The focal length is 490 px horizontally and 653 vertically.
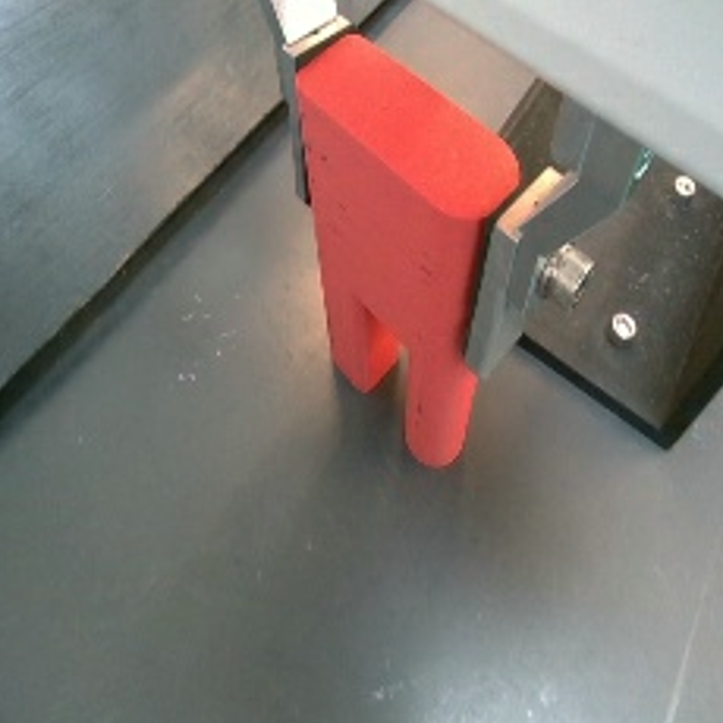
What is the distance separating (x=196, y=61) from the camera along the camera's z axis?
244 millimetres

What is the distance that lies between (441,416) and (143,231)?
0.510 feet

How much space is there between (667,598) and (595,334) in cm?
7.9

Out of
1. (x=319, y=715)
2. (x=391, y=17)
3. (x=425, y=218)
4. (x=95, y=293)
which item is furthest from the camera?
(x=391, y=17)

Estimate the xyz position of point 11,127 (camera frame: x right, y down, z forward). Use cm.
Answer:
(-14.6, -7.3, 20.4)

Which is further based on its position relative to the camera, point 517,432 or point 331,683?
point 517,432

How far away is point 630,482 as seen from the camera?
0.604ft

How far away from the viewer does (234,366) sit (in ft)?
0.699

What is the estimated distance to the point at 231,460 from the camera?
195 mm

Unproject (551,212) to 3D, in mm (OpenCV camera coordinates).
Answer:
(40, -23, 101)

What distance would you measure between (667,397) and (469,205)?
0.127m

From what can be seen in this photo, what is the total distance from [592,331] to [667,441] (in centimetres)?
4.2

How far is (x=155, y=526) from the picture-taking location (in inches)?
7.32

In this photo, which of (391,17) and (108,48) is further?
(391,17)

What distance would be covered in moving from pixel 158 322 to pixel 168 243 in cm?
3.6

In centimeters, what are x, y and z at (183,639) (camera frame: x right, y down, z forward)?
(-6.1, 7.1, 16.9)

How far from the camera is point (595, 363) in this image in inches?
7.78

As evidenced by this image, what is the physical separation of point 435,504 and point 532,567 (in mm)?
38

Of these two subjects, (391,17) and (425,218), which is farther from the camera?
(391,17)

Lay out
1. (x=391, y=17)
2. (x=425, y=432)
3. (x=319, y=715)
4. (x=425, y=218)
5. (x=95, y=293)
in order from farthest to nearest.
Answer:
(x=391, y=17) → (x=95, y=293) → (x=425, y=432) → (x=319, y=715) → (x=425, y=218)

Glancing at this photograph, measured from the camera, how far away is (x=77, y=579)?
179mm

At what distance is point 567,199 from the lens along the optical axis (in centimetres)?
9.9

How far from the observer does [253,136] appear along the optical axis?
26.5 cm
